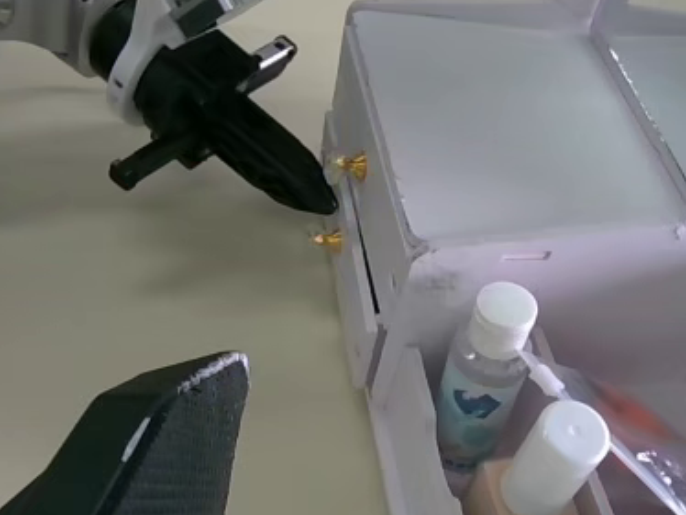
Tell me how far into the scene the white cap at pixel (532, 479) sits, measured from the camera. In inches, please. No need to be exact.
9 inches
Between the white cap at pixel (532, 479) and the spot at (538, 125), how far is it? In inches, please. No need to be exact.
6 inches
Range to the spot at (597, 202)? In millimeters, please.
286 millimeters
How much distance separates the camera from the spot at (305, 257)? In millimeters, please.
406 millimeters
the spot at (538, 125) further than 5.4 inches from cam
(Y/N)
Y
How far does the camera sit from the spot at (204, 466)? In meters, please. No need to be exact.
0.08 meters
